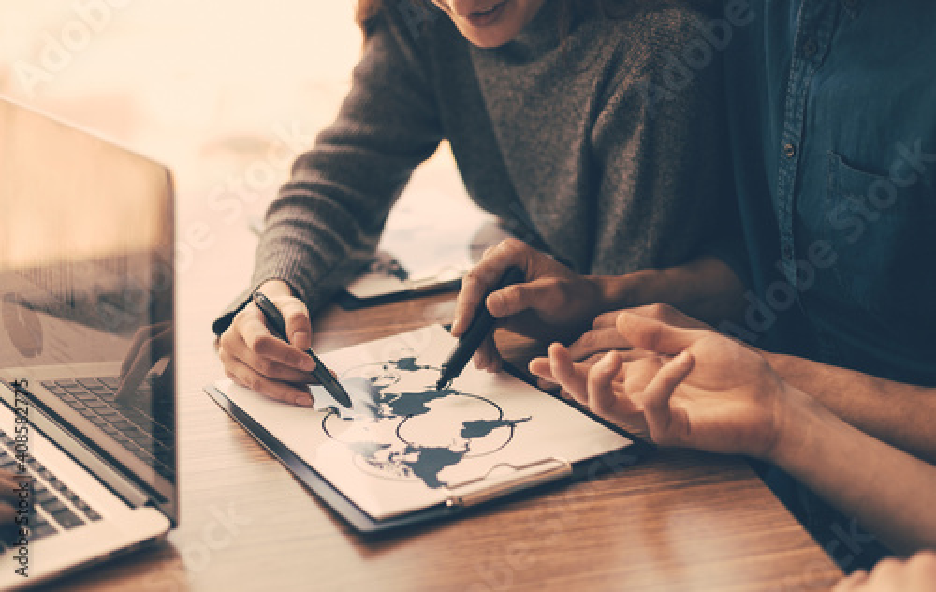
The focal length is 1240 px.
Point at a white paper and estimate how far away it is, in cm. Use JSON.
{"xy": [422, 424], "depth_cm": 96.0}
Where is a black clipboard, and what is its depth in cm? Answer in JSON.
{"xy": [463, 491], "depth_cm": 87.3}
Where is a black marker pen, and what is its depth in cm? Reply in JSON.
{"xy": [476, 332], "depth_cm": 102.8}
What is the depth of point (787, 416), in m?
0.893
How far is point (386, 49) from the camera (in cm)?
135.6
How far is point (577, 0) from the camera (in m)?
1.217
